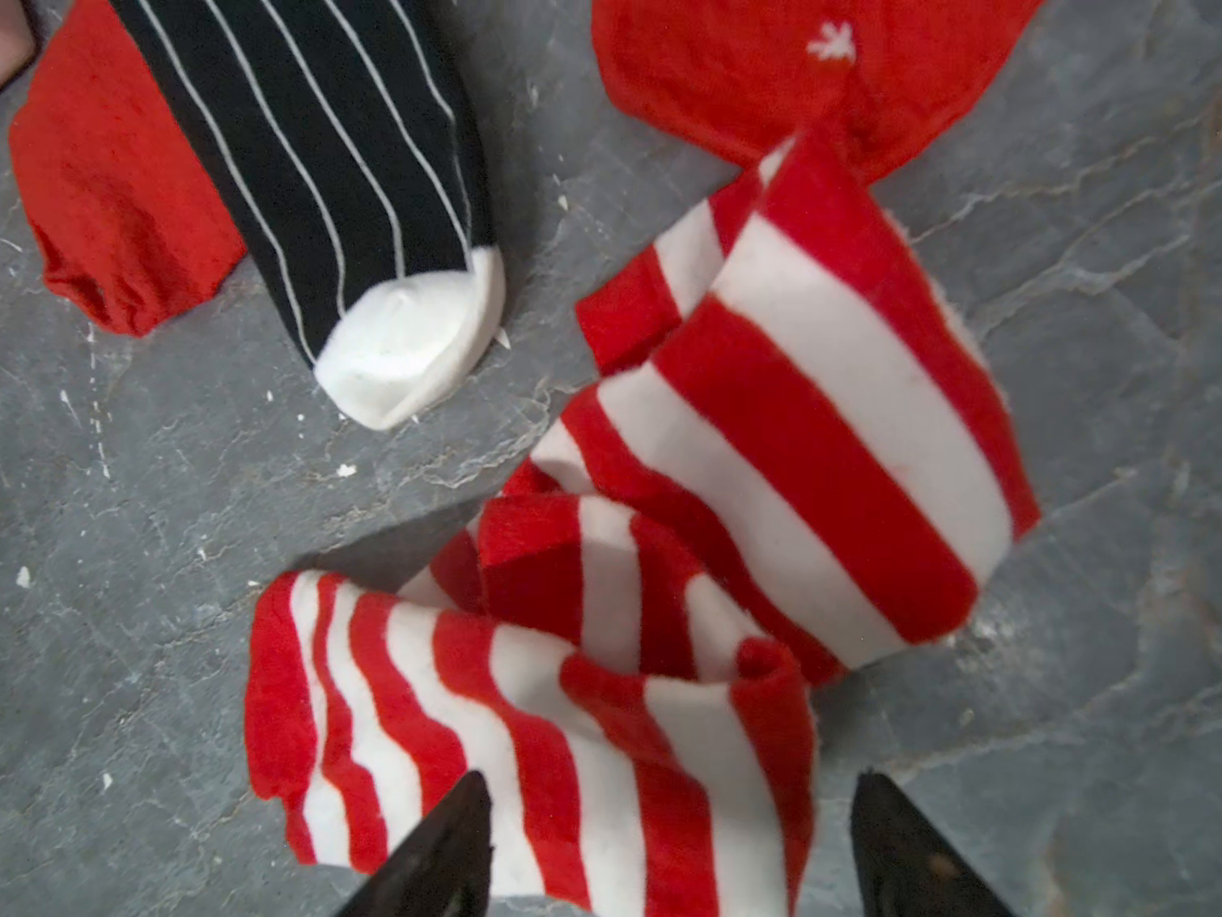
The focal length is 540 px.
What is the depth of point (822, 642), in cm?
9.6
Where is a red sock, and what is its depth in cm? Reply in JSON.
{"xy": [734, 72], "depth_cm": 11.0}
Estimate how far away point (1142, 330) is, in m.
0.104
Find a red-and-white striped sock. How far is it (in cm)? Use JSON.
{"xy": [761, 514], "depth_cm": 9.4}
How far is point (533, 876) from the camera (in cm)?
12.2
